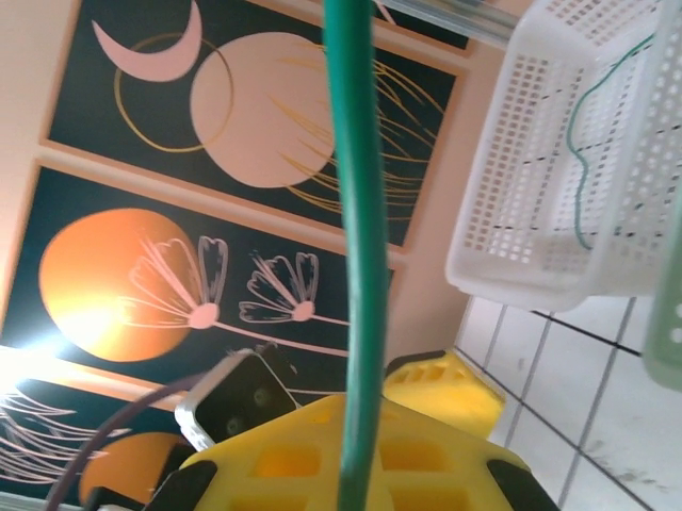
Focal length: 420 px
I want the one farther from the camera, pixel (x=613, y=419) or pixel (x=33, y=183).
pixel (x=33, y=183)
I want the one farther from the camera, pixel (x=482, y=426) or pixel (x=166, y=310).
pixel (x=166, y=310)
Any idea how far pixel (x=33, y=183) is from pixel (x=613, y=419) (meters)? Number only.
0.838
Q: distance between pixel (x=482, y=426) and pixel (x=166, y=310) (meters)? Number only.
0.648
